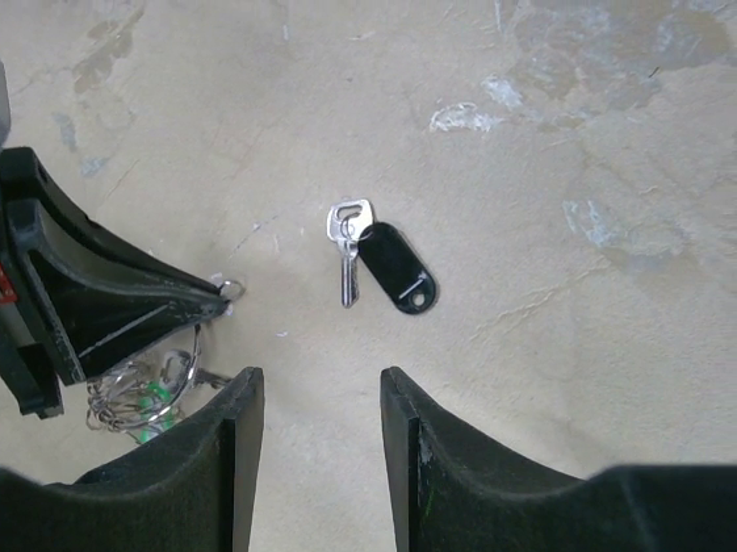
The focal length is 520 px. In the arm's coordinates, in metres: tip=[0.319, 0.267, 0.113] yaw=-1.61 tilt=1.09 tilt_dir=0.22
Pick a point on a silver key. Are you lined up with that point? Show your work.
Silver key: pixel (350, 217)
Going straight down, the gripper lands at: (419, 382)
Offset right in the image ~ -0.031 m
Offset up in the image ~ 0.082 m
Image right, in the arm's axes = (cos(yaw), sin(yaw)) = (cos(-1.61), sin(-1.61)) = (-0.039, -0.999)
Image up, in the arm's axes = (-sin(yaw), cos(yaw)) = (0.999, -0.039)
Move = offset right * image right + offset up * image up = -0.031 * (-0.039, -0.999) + 0.082 * (0.999, -0.039) = (0.083, 0.028) m
Target = tip + move = (0.319, 0.267) + (0.083, 0.028) = (0.402, 0.295) m
Distance to move = sqrt(0.083**2 + 0.028**2) = 0.088 m
Lined up (within 0.02 m)? 0.088 >= 0.02, so no
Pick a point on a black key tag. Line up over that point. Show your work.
Black key tag: pixel (388, 255)
Going straight down, the gripper lands at: (419, 382)
Offset right in the image ~ -0.011 m
Offset up in the image ~ 0.060 m
Image right, in the arm's axes = (cos(yaw), sin(yaw)) = (cos(-1.61), sin(-1.61)) = (-0.039, -0.999)
Image up, in the arm's axes = (-sin(yaw), cos(yaw)) = (0.999, -0.039)
Move = offset right * image right + offset up * image up = -0.011 * (-0.039, -0.999) + 0.060 * (0.999, -0.039) = (0.060, 0.009) m
Target = tip + move = (0.319, 0.267) + (0.060, 0.009) = (0.379, 0.276) m
Distance to move = sqrt(0.060**2 + 0.009**2) = 0.061 m
Lined up before the move (within 0.02 m)? 0.061 >= 0.02, so no
